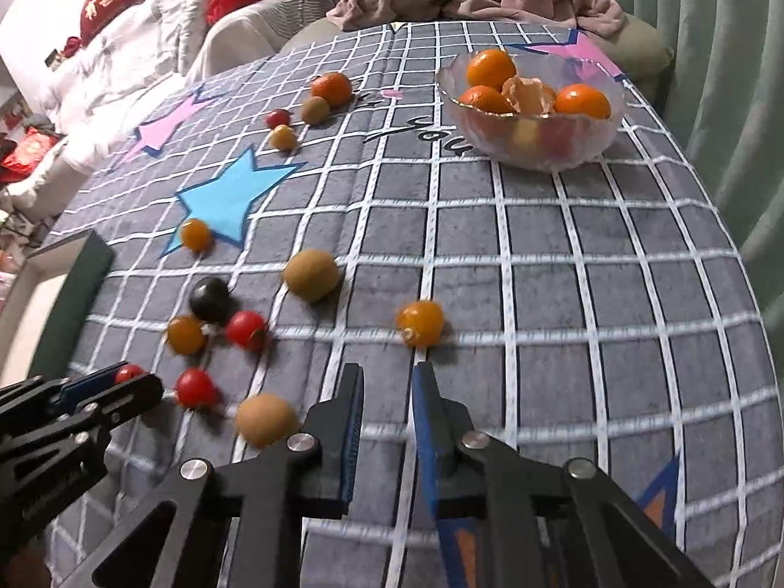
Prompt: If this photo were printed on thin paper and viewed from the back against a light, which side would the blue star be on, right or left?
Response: Right

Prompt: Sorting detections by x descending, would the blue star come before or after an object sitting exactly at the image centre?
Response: After

